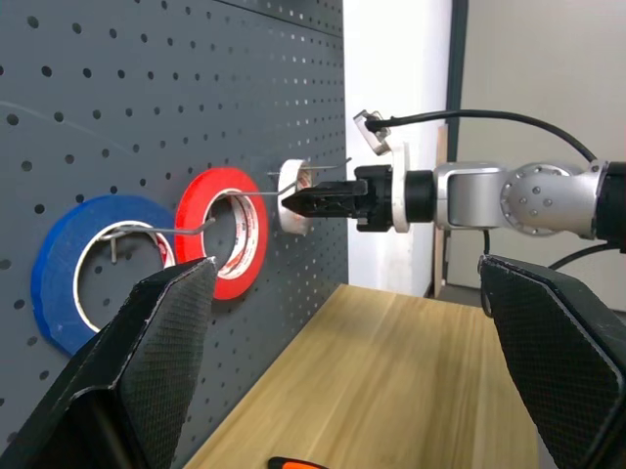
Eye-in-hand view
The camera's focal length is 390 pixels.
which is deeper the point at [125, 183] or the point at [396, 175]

the point at [396, 175]

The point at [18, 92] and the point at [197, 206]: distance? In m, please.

0.126m

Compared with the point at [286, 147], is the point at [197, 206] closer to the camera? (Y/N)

Y

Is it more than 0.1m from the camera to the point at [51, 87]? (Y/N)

Y

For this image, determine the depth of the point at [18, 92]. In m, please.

0.198m

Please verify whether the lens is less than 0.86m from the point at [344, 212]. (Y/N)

Y

